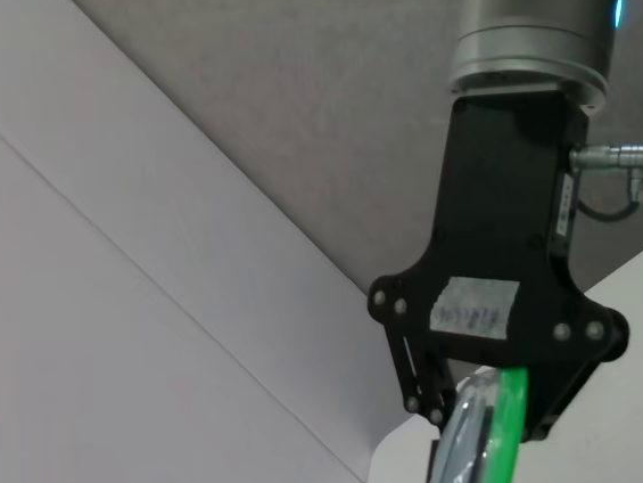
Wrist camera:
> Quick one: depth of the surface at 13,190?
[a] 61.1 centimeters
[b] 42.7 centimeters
a
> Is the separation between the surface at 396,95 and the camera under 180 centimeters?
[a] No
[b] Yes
b
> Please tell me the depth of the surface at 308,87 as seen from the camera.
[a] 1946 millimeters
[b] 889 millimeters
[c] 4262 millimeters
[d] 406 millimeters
b
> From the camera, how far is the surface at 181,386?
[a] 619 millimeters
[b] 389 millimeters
a
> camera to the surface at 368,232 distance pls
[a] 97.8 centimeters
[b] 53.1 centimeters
a
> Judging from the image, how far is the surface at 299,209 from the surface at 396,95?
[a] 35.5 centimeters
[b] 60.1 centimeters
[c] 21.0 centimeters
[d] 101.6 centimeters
c
